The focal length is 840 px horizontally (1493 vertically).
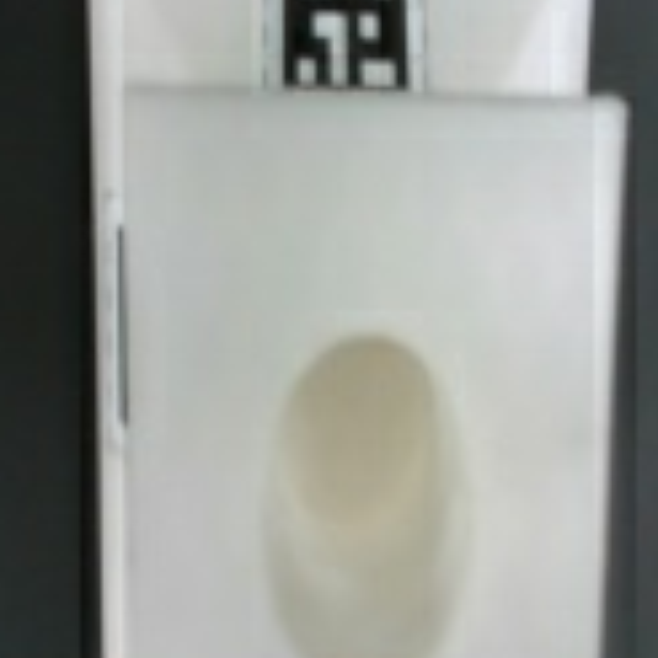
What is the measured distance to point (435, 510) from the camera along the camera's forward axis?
115 millimetres

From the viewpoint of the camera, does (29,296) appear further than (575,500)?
Yes

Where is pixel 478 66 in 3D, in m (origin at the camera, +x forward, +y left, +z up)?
(0.154, -0.027, 0.027)

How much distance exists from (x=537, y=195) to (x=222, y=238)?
1.42 inches

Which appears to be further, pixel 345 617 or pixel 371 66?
pixel 371 66

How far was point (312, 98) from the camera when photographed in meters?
0.095

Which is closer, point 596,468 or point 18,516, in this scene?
point 596,468

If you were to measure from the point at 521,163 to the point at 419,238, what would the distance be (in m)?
0.012

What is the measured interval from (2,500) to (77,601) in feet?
0.060

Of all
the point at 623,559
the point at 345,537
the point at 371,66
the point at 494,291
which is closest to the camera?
the point at 494,291

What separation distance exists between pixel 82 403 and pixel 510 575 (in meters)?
0.091

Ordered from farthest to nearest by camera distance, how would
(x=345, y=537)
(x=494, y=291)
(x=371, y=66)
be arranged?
1. (x=371, y=66)
2. (x=345, y=537)
3. (x=494, y=291)

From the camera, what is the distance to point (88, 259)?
157 millimetres

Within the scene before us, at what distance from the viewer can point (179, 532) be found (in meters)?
0.100

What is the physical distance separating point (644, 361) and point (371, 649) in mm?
83

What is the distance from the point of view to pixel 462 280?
0.323 ft

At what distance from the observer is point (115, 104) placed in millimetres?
152

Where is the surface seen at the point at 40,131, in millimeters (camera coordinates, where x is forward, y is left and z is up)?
(154, 53, 21)

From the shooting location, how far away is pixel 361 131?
0.314 ft

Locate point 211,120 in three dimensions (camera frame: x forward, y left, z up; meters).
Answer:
(0.094, 0.013, 0.013)

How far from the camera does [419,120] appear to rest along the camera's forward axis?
0.096m

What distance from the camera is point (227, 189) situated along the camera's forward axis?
0.312 feet
